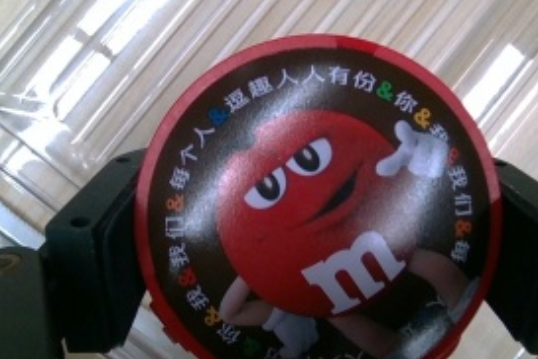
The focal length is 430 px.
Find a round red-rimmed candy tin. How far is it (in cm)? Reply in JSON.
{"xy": [318, 186], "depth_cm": 7.3}
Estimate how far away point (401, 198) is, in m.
0.074
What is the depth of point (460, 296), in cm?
7.5
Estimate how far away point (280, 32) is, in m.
0.154
